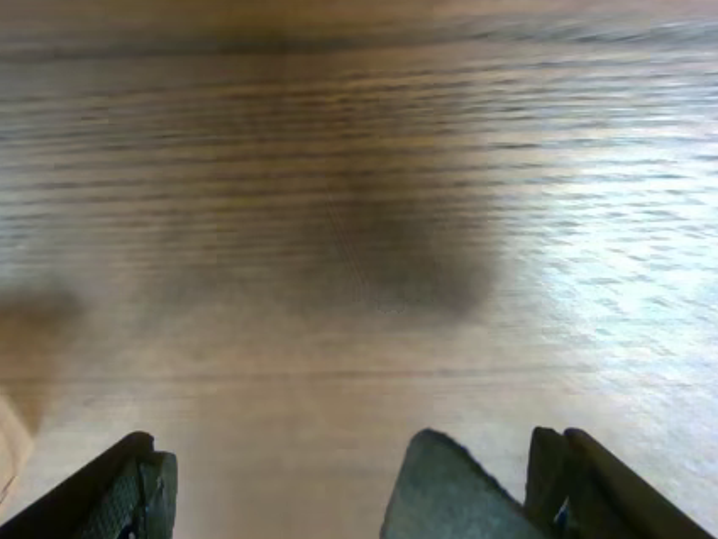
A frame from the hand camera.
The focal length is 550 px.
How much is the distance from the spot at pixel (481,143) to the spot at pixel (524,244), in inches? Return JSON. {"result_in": 0.9}
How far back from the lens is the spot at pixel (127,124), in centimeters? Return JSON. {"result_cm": 8.0}
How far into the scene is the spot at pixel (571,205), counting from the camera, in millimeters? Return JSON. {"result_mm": 93}
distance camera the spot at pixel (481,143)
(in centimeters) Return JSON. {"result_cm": 8.5}
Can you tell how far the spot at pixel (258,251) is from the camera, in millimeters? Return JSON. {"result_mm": 96}
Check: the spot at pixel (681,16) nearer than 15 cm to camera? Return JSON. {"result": true}
